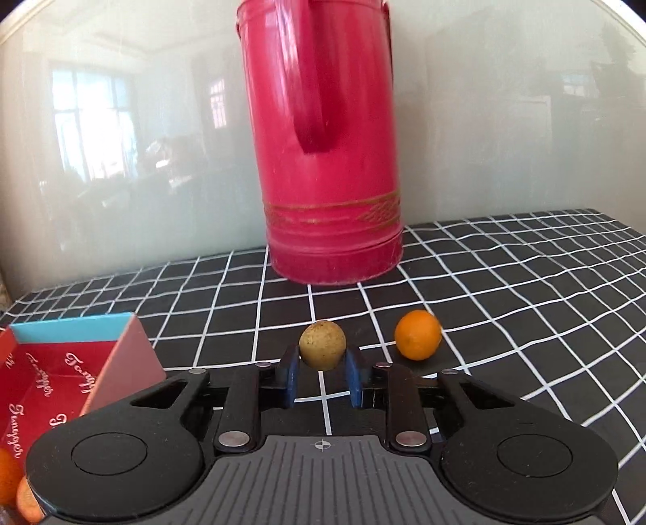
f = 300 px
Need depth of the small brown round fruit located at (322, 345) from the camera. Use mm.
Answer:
Somewhere near 134 millimeters.
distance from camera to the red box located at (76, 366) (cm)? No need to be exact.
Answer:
Roughly 18 centimeters.
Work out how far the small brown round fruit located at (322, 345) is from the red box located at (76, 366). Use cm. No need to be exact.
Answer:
~21 centimeters
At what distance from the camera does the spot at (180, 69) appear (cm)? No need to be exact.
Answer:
About 28 centimeters from the camera.
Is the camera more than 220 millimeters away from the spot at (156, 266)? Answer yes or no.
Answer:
yes
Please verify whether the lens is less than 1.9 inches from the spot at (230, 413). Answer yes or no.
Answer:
no
